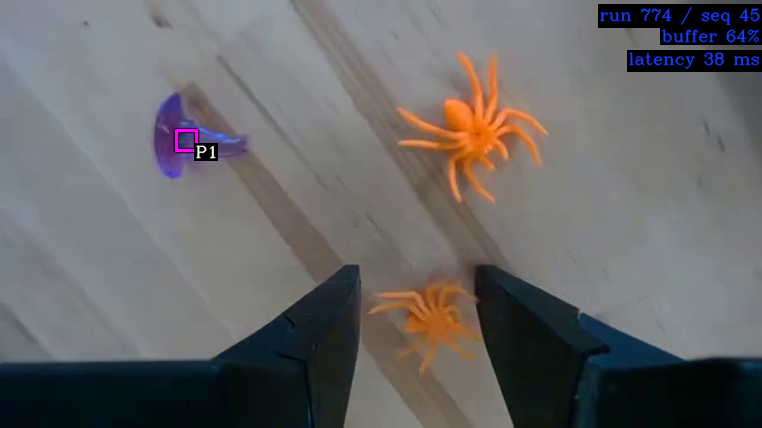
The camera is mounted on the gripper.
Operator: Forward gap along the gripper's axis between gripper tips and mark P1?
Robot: Approx. 1.8 cm.
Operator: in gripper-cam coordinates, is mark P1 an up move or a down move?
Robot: The gripper should go up.
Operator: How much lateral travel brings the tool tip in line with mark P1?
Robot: Roughly 7.0 cm left.
